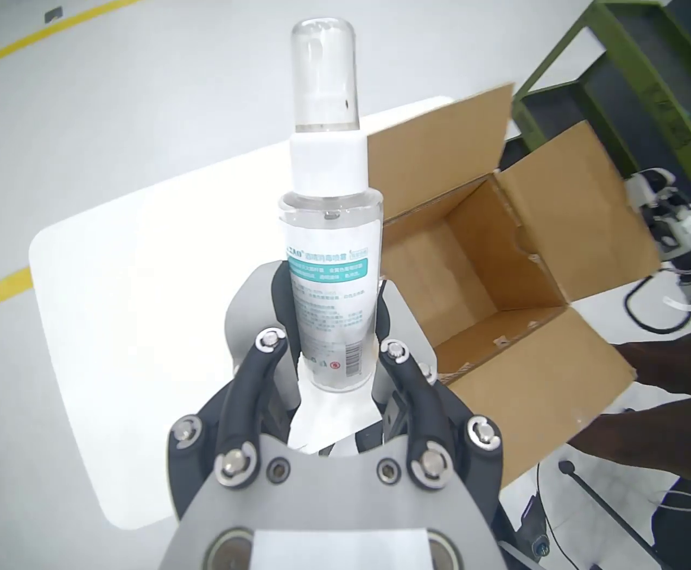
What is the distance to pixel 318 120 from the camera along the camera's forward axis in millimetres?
83

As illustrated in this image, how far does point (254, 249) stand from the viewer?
0.50m

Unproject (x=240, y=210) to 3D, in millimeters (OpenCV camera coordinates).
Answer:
(-210, -149, 507)

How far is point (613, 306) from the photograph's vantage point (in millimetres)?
1320

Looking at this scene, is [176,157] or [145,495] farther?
[176,157]

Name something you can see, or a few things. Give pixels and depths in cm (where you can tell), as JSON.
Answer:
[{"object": "clear plastic spray bottle", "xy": [329, 269]}, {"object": "smooth white tabletop", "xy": [159, 269], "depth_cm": 46.8}]

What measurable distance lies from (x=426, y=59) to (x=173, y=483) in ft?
4.72

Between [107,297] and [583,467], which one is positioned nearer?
[107,297]

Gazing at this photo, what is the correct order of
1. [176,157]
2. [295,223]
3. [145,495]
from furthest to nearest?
[176,157] > [145,495] > [295,223]

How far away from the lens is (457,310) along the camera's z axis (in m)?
0.53

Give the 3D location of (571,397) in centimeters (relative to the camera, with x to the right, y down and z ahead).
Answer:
(28.1, 13.9, 31.2)

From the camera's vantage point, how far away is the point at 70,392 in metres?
0.41

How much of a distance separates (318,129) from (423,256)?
19.11 inches

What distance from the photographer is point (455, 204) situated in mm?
488

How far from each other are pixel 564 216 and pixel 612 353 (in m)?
0.20

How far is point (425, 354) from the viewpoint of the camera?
0.307 feet

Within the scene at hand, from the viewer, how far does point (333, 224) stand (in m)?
0.09

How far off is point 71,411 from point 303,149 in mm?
633
